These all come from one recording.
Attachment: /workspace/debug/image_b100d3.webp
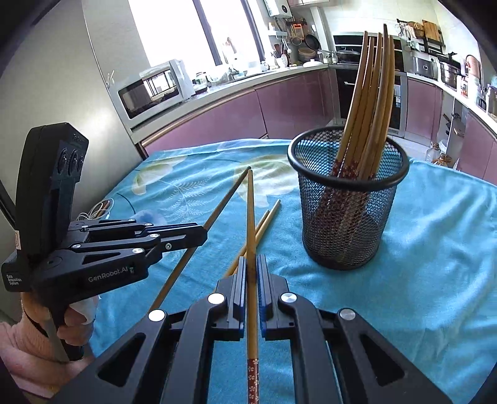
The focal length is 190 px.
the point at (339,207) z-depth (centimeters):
10.8
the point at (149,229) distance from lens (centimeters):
14.6
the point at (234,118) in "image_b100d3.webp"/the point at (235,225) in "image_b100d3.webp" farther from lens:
point at (234,118) in "image_b100d3.webp"
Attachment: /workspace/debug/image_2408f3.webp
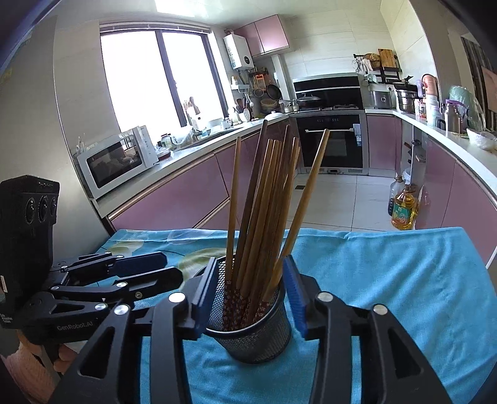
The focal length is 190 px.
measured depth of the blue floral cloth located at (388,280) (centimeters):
19.5
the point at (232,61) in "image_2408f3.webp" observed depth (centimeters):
182.9
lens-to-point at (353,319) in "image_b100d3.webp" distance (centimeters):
6.1
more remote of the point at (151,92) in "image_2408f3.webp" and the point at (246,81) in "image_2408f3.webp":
point at (246,81) in "image_2408f3.webp"
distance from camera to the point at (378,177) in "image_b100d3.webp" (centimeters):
12.5
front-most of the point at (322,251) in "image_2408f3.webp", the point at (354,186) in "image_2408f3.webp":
point at (322,251) in "image_2408f3.webp"
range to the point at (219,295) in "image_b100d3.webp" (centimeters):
8.2
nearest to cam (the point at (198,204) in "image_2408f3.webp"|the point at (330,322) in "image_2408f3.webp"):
point at (330,322) in "image_2408f3.webp"
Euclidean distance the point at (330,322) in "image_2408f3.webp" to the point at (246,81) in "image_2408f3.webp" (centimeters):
273.9
